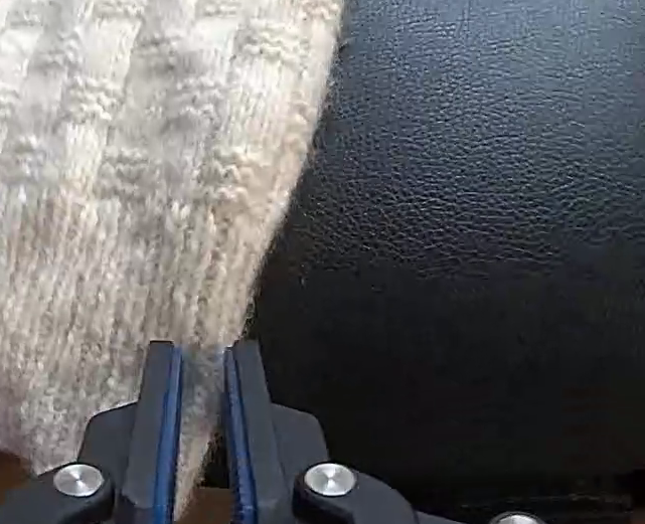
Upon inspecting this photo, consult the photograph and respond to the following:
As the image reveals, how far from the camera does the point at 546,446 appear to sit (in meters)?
0.125

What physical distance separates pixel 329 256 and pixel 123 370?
0.178 feet

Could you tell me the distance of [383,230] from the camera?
144mm

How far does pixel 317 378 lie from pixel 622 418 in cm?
7.0

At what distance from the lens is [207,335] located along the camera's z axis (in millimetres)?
134

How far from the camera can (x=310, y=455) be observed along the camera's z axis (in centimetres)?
9.5

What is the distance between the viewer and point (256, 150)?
0.140m

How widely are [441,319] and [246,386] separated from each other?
0.165ft

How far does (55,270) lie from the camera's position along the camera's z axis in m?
0.143

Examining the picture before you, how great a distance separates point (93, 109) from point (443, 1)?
101mm

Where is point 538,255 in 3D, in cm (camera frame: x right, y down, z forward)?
(5.0, 0.0, 13.7)

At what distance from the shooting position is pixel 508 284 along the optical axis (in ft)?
0.446

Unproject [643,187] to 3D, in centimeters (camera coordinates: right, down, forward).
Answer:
(8.0, -1.6, 13.7)

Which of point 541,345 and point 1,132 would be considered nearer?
point 541,345

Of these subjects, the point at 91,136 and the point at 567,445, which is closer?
the point at 567,445

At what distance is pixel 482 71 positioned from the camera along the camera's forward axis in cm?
15.2

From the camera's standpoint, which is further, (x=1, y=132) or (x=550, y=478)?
(x=1, y=132)

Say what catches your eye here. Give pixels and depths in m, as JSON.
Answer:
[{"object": "black leather ottoman", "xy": [618, 96], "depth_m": 0.144}]
